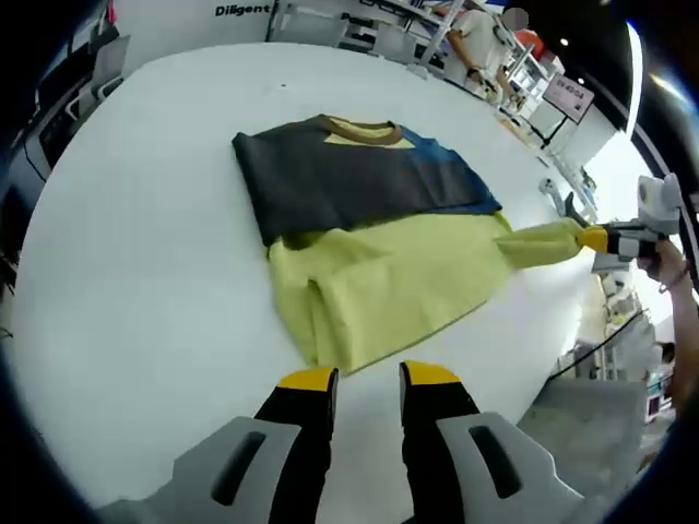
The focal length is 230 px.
**Question:** If you stretched a string from point <285, 386> straight to point <490, 121>, how long would it be?
[A] 438.5 centimetres
[B] 223.2 centimetres
[C] 113.6 centimetres
**Answer:** [C]

**Question:** Is it the case that point <409, 200> is closer to the camera than point <490, 121>?
[A] No
[B] Yes
**Answer:** [B]

**Question:** Give me the range from the camera to point <186, 207>.
[A] 15.8 centimetres
[B] 30.2 centimetres
**Answer:** [A]

